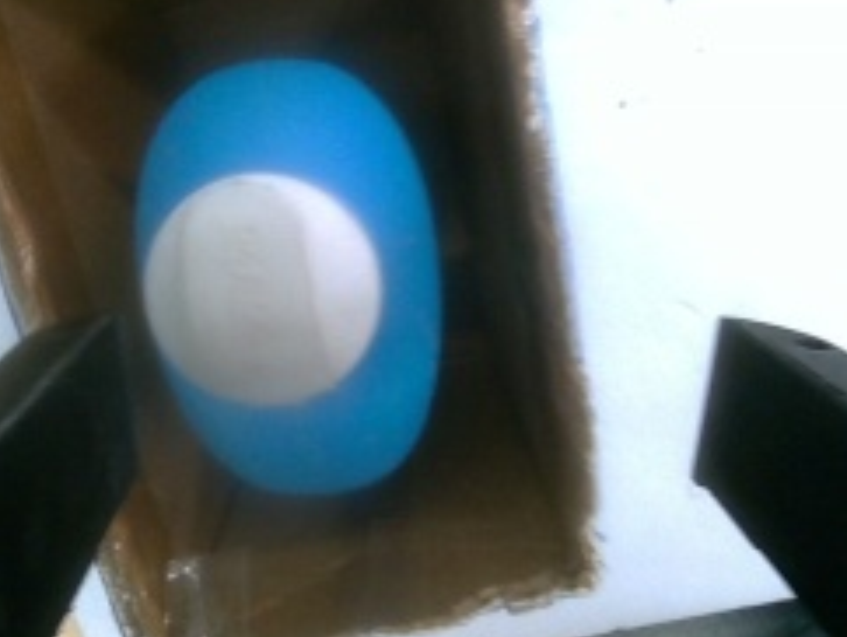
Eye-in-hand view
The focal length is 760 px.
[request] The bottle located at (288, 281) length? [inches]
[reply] I'd guess 3.0 inches.
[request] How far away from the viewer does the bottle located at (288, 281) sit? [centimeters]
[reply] That's 9.8 centimeters.
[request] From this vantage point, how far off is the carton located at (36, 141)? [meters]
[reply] Maybe 0.150 meters.
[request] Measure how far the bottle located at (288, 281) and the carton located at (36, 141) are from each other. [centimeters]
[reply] They're about 8.0 centimeters apart.
